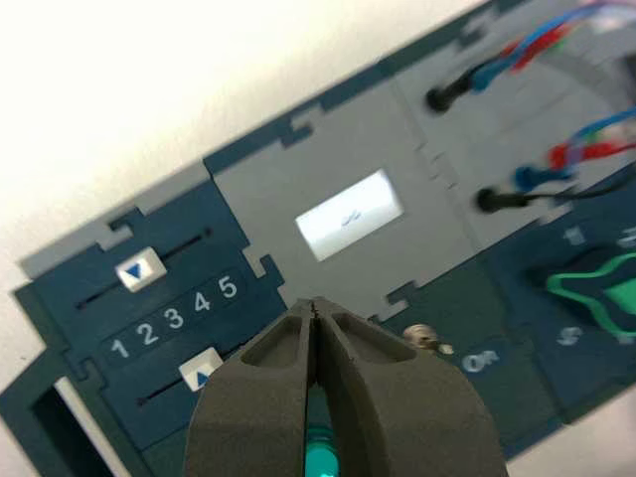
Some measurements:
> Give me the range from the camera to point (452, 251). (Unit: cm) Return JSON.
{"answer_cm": 22.6}
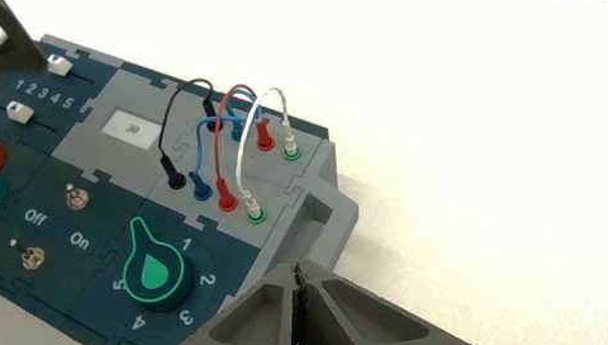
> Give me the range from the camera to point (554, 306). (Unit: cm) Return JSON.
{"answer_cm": 41.2}
